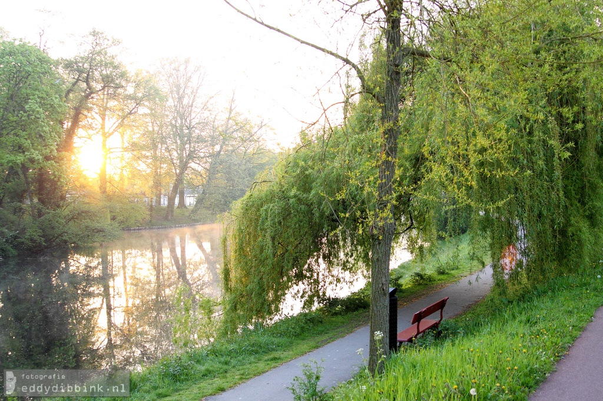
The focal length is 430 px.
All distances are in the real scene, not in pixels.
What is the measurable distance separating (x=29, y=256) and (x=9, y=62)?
1023 centimetres

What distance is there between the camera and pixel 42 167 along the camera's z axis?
25.1m

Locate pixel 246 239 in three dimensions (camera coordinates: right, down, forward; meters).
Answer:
(-1.24, 0.88, 9.77)

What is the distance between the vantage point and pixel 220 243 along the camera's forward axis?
10336mm

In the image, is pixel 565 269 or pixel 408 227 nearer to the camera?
pixel 565 269

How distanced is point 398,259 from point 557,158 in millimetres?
6982

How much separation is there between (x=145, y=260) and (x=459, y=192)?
2167cm

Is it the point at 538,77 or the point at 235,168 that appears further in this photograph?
the point at 235,168

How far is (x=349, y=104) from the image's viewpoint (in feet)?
18.2

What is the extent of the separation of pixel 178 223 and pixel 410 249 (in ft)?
104

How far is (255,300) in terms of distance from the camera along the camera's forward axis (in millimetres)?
9531

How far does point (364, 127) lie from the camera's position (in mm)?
8336

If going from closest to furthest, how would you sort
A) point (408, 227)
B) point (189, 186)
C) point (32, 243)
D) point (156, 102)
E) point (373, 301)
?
point (373, 301) → point (408, 227) → point (32, 243) → point (156, 102) → point (189, 186)

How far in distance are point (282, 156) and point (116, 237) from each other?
20.9 meters

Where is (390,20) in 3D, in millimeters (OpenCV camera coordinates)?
(1105, -2229, 5387)

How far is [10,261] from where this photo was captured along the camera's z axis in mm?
22281

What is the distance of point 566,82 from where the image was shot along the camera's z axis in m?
6.15

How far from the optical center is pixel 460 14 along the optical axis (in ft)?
17.5

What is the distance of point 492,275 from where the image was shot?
27.0 ft

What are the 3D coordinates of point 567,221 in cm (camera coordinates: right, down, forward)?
(497, 39, 812)

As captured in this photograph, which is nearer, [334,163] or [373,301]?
[373,301]

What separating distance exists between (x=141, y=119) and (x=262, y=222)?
25.4 m

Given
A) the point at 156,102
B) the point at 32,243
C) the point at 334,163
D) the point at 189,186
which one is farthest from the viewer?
the point at 189,186
